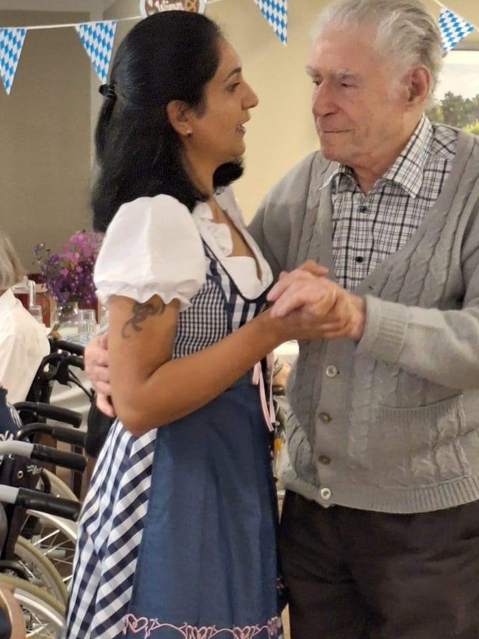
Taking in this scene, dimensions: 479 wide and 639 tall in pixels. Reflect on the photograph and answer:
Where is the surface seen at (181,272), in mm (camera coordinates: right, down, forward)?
(-77, -62, 1658)

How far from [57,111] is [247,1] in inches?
122

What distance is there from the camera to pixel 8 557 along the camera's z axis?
8.33 feet

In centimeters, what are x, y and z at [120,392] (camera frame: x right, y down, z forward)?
(-16, 10, 169)

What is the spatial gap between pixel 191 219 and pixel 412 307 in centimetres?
33

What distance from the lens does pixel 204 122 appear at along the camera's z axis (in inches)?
69.4

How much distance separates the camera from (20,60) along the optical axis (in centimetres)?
1028

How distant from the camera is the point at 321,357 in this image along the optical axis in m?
1.86

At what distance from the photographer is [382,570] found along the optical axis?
1805 mm

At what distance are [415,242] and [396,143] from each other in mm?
152

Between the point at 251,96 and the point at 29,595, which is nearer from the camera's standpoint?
the point at 251,96

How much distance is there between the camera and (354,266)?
6.05ft

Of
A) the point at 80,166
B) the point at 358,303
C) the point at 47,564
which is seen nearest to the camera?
the point at 358,303

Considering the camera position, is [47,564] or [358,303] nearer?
[358,303]

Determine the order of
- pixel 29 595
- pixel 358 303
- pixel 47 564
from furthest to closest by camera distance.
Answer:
pixel 47 564, pixel 29 595, pixel 358 303

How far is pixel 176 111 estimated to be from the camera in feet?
5.74

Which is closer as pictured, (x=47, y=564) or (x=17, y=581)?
(x=17, y=581)

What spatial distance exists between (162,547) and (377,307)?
0.45 metres

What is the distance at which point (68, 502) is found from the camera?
2206 millimetres

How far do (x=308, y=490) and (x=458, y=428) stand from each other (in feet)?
0.81

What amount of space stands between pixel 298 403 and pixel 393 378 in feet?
0.62

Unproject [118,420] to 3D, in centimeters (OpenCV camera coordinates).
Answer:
(-18, 15, 182)

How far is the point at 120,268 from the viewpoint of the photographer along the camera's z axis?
1.66 meters
